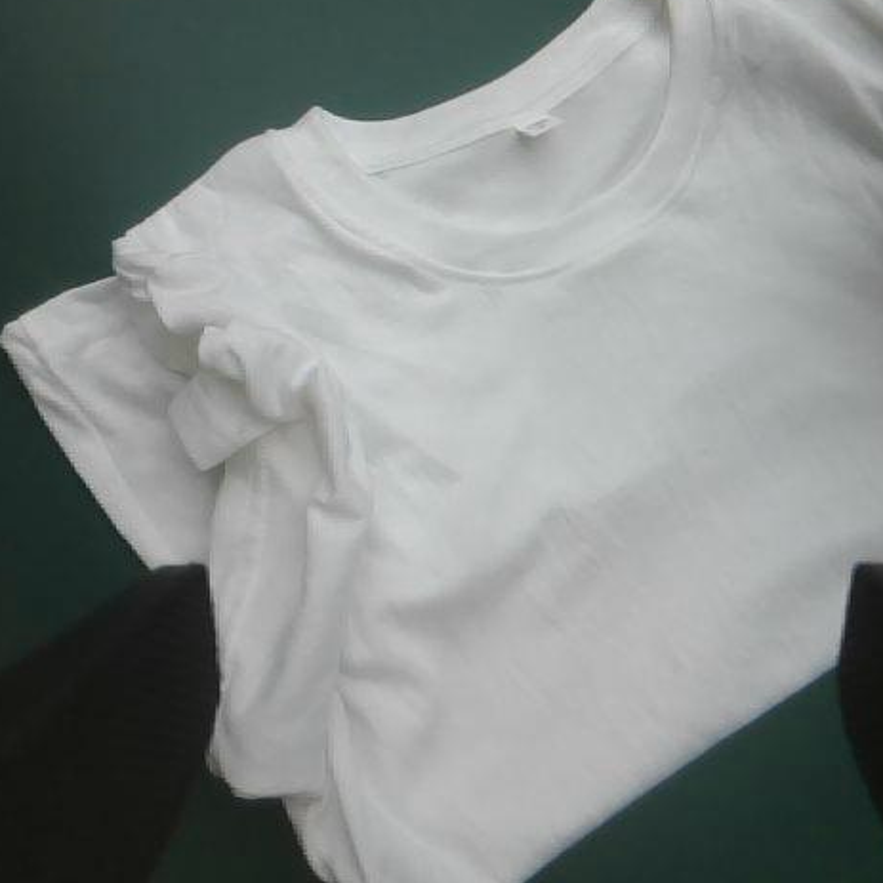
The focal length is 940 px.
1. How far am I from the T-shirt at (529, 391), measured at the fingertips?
24.7 cm
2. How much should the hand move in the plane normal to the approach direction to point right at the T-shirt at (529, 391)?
right 0.1 cm; down 6.1 cm
